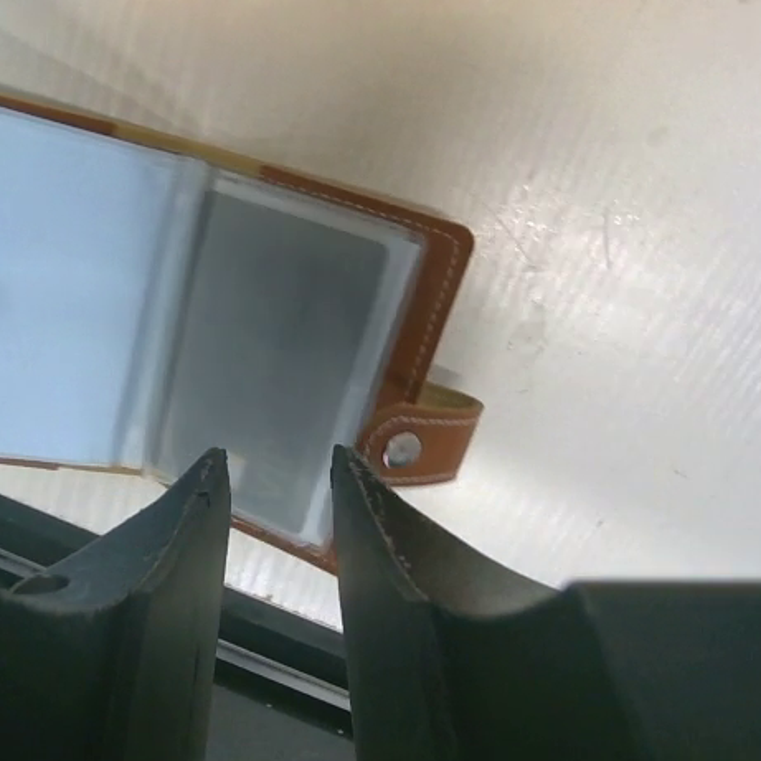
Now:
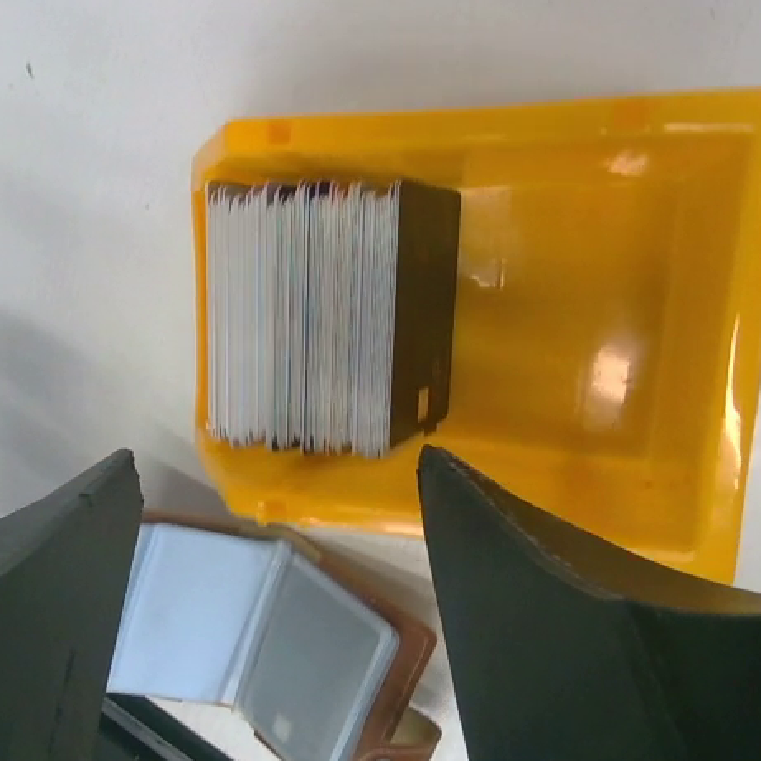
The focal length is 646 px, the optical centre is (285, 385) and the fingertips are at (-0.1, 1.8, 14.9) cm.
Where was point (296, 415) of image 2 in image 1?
out of view
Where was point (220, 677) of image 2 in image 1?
[111, 425]
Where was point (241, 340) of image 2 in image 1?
out of view
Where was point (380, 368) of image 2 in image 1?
out of view
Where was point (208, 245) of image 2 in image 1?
out of view
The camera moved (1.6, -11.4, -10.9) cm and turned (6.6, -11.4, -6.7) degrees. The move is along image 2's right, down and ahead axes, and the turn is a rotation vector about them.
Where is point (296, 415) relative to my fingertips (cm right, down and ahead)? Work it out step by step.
Match in image 1: out of view, so can't triangulate
Depth ≈ 21.3 cm
Right of the camera = (x − centre x) × depth ÷ focal length = (296 − 285) × 21.3 ÷ 646 = 0.4 cm
Down from the camera = (y − centre y) × depth ÷ focal length = (415 − 385) × 21.3 ÷ 646 = 1.0 cm
From the fingertips = (right, down, depth) − fingertips = (0.4, 1.0, 21.3) − (-0.1, 1.8, 14.9) = (0.5, -0.8, 6.4) cm
Is that point where the fingertips would close? no
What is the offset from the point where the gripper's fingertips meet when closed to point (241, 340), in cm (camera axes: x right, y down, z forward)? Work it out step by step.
Match in image 1: out of view, so can't triangulate
Depth ≈ 21.3 cm
Right of the camera = (x − centre x) × depth ÷ focal length = (241 − 285) × 21.3 ÷ 646 = -1.5 cm
Down from the camera = (y − centre y) × depth ÷ focal length = (340 − 385) × 21.3 ÷ 646 = -1.5 cm
From the fingertips = (right, down, depth) − fingertips = (-1.5, -1.5, 21.3) − (-0.1, 1.8, 14.9) = (-1.4, -3.3, 6.4) cm
Is that point where the fingertips would close? no
